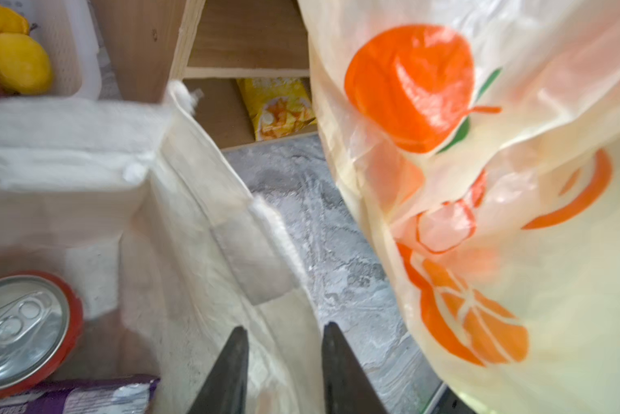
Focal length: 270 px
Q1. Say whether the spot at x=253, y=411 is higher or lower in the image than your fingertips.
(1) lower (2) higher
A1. (1) lower

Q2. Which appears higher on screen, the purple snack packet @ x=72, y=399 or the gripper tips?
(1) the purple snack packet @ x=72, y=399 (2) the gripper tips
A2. (2) the gripper tips

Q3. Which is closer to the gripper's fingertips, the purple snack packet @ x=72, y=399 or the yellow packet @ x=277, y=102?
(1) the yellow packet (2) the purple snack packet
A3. (2) the purple snack packet

